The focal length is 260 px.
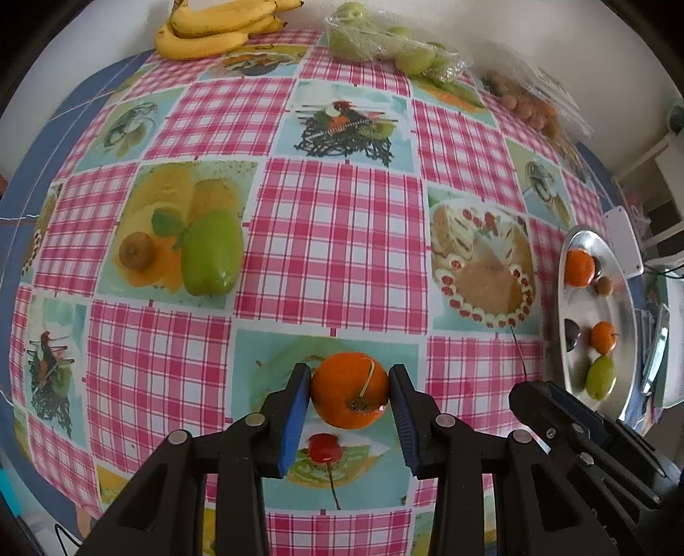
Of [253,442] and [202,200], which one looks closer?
[253,442]

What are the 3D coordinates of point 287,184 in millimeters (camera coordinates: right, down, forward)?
(-41, -82, 170)

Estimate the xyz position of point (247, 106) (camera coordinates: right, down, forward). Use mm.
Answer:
(-91, -179, 181)

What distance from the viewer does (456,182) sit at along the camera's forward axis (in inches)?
7.74

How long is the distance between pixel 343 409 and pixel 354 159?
0.573 feet

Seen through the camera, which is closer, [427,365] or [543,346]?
[427,365]

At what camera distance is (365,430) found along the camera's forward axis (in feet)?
0.47

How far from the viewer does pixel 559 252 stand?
0.21 m

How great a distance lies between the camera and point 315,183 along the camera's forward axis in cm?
17.3

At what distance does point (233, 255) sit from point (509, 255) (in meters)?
0.21

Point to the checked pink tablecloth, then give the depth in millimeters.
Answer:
(342, 240), 168 millimeters

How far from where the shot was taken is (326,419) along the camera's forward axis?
11.2 cm

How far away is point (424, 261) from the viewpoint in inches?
6.91

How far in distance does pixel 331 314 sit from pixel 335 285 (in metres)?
0.02

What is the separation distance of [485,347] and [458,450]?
5.04 inches

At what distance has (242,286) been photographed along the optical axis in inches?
5.93

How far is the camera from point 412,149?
198mm
